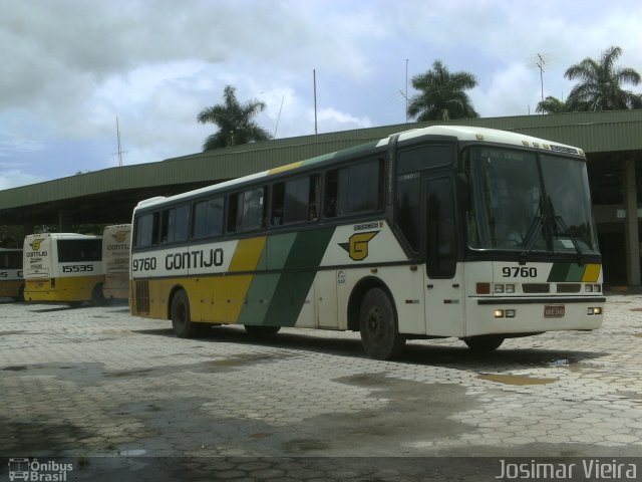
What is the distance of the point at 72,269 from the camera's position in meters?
29.4

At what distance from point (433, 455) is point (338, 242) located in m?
5.99

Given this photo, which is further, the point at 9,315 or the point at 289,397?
the point at 9,315

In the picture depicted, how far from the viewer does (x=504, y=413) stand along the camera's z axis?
20.4 feet

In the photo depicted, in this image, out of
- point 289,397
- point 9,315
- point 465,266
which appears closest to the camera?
point 289,397

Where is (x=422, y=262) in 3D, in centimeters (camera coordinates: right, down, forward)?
(138, 29, 919)

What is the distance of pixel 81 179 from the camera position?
32.6 metres

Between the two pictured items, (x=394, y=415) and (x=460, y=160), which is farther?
(x=460, y=160)

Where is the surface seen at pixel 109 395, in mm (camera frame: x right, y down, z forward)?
(-2404, 1753, 7711)

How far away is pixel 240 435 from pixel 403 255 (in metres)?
4.47

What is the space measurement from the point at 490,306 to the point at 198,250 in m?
7.89

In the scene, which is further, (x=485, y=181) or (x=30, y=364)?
(x=30, y=364)

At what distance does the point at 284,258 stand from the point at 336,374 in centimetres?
357

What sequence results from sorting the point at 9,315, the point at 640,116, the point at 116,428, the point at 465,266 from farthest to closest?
the point at 640,116 → the point at 9,315 → the point at 465,266 → the point at 116,428

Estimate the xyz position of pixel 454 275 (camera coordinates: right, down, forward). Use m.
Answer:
(1.73, 0.45, 8.73)

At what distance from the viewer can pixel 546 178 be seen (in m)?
9.34

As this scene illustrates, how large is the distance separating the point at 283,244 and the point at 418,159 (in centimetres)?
356

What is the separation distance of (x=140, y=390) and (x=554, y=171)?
245 inches

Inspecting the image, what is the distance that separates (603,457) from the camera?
4.75 metres

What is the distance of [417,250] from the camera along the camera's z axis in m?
9.28

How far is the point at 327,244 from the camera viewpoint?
10984mm

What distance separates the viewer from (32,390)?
8.18 m

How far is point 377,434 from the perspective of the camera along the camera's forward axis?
564 cm
